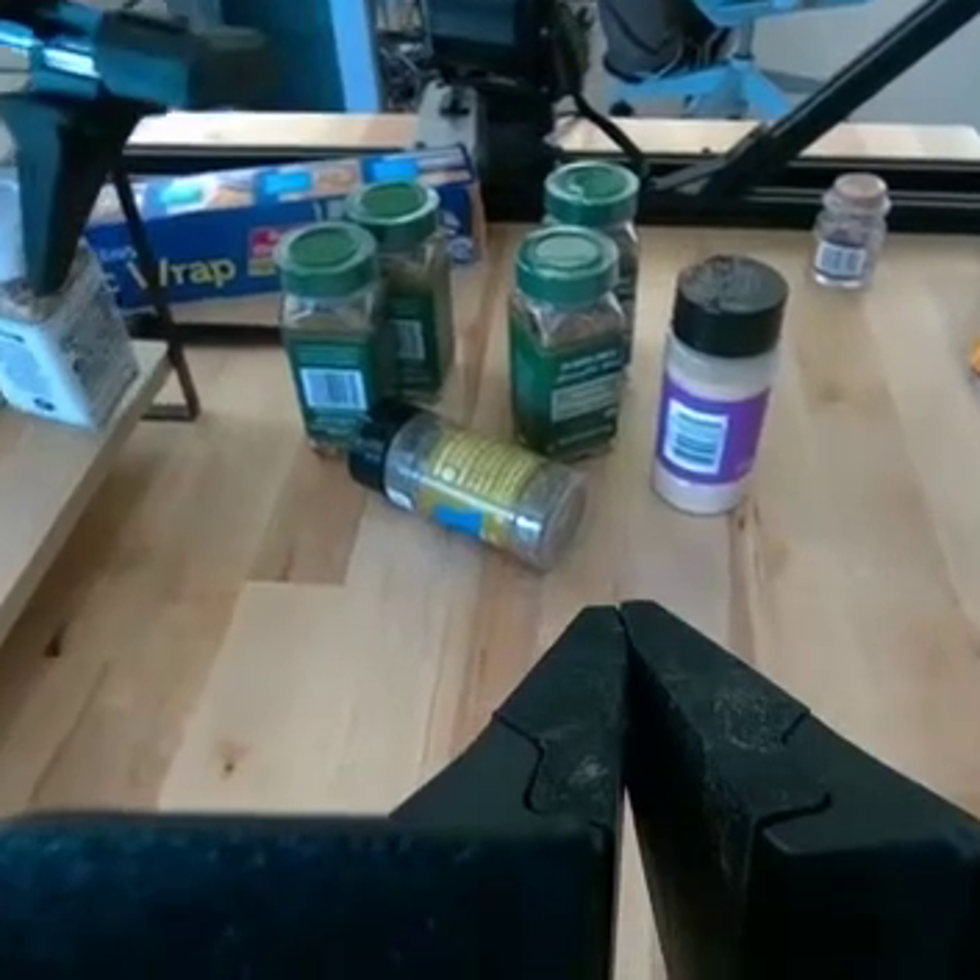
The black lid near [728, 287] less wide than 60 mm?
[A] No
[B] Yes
[B] Yes
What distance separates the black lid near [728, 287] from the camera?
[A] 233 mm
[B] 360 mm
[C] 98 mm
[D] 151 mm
[B] 360 mm
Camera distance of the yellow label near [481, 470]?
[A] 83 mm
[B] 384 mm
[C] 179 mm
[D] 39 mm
[B] 384 mm
